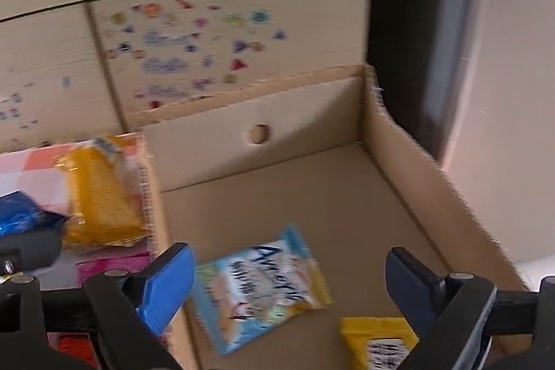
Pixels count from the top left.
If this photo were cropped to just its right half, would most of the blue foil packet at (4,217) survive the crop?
no
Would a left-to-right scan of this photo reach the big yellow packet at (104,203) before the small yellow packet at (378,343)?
yes
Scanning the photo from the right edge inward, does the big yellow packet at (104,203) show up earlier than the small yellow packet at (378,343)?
no
